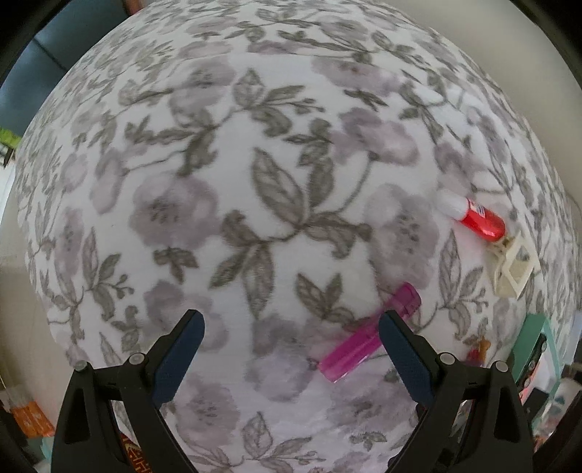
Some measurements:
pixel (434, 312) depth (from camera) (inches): 5.4
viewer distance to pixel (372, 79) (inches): 5.6
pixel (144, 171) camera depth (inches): 5.6
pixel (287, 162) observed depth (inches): 5.6
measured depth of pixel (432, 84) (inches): 6.0
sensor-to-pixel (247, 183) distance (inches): 5.6
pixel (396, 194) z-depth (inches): 5.6
